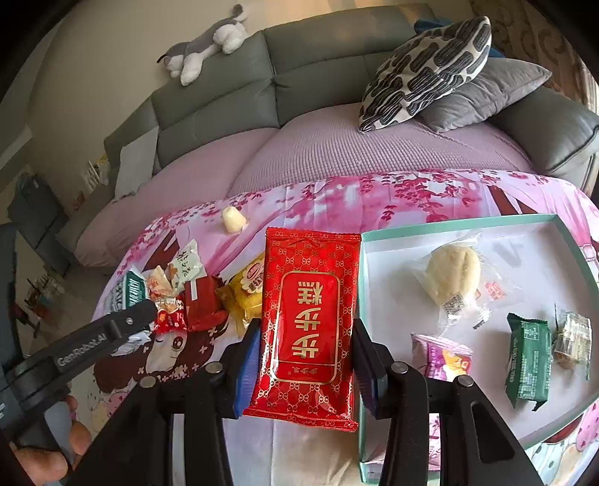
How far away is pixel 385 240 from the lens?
23.6 cm

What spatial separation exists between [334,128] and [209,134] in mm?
707

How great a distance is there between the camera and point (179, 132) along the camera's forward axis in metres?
0.939

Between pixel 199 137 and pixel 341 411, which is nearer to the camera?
pixel 341 411

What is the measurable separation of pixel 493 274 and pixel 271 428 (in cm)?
26.6

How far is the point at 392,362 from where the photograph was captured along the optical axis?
0.261 feet

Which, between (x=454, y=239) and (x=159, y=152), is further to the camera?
(x=159, y=152)

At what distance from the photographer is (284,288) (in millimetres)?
108

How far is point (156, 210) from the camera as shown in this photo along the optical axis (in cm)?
62.5

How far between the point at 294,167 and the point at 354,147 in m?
0.133

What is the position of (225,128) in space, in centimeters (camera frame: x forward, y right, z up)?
(87.4, -35.3, 61.4)

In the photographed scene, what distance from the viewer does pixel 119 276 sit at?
393 millimetres

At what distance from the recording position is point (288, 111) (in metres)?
0.806

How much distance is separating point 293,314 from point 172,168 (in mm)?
1091

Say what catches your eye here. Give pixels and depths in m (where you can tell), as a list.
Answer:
- red packet (309, 322): 0.104 m
- patterned cushion (427, 71)
- grey cushion (498, 90)
- mint-rimmed tray (461, 224): 0.207 m
- worktop (318, 452): 0.142 m
- grey sofa (318, 56)

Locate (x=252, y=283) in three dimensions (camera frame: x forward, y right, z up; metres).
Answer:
(0.231, -0.053, -0.020)

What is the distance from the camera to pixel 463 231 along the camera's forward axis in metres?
0.211

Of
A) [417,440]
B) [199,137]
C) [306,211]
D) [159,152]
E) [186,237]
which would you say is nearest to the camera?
[417,440]
